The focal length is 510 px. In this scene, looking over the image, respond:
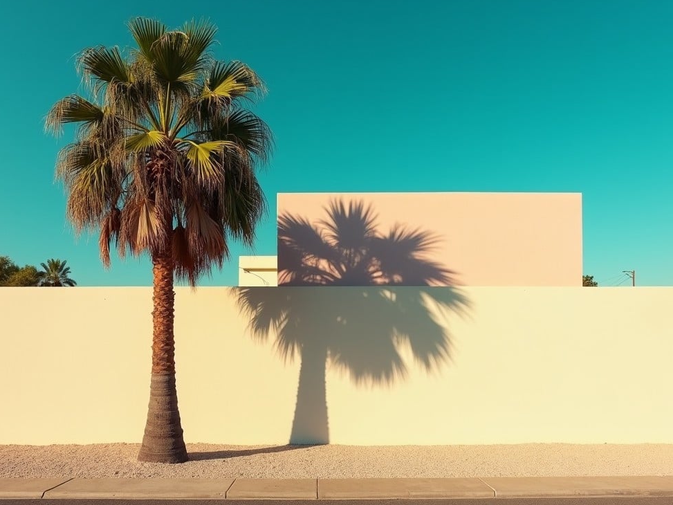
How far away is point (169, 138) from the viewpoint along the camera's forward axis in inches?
319

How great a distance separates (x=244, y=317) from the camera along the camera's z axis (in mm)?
9469

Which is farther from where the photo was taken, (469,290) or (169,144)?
(469,290)

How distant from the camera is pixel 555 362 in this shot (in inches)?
369

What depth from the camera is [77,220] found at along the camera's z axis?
7.90 m

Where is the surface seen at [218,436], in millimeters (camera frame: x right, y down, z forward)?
(-2124, 3316, 9258)

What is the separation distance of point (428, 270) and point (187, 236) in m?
6.55

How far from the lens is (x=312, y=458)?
27.3ft

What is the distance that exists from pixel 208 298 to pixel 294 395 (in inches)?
93.6

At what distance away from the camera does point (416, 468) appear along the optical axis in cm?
780

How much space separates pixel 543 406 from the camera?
30.6ft

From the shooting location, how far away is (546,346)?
9.40 m

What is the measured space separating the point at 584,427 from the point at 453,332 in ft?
9.37

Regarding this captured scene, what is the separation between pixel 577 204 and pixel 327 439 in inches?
339

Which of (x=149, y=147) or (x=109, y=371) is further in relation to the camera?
(x=109, y=371)

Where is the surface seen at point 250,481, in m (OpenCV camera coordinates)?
(-1.20, 3.18, 7.15)

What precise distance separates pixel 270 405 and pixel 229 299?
206 centimetres

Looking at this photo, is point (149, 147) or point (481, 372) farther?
point (481, 372)

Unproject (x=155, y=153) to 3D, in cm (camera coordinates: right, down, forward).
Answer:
(-279, -152, 789)

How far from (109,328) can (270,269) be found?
53.2 ft

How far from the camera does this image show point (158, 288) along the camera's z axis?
8.09 m
